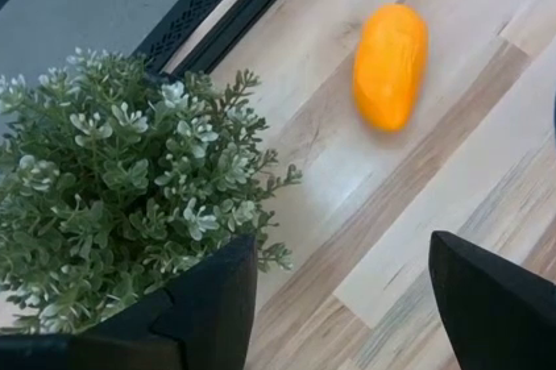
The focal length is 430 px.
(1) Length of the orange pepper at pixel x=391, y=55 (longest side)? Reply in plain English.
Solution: Best guess, 10.6 cm.
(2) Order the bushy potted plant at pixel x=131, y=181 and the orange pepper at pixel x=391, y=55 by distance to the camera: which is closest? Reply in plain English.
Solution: It's the bushy potted plant.
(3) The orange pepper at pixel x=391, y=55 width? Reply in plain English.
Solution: Somewhere near 5.5 cm.
